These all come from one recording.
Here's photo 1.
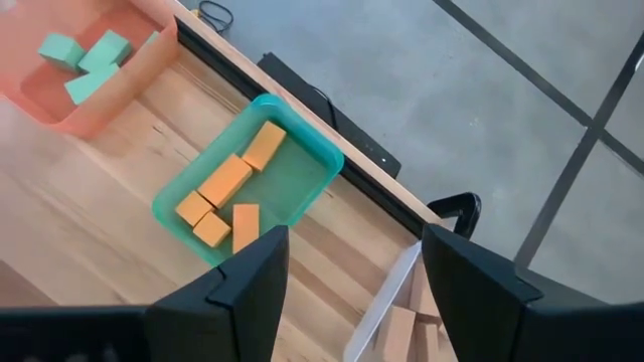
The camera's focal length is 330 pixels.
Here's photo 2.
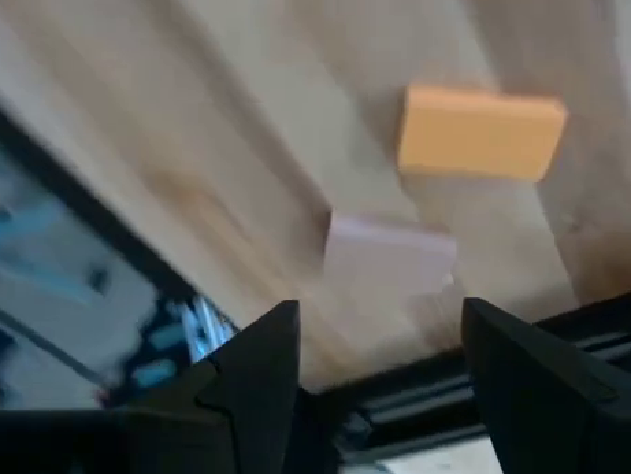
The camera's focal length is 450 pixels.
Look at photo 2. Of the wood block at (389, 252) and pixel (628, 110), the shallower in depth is pixel (628, 110).
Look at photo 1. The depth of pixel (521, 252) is 1531 mm.
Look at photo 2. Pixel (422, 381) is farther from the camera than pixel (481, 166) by 95 mm.
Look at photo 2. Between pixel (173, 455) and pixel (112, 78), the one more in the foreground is pixel (173, 455).
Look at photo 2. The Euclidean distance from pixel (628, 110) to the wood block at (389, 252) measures 122 mm.
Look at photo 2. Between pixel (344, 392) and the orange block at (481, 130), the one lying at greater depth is pixel (344, 392).
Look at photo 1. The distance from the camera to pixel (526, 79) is 1765 mm.
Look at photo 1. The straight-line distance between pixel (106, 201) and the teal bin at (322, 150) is 264 mm.
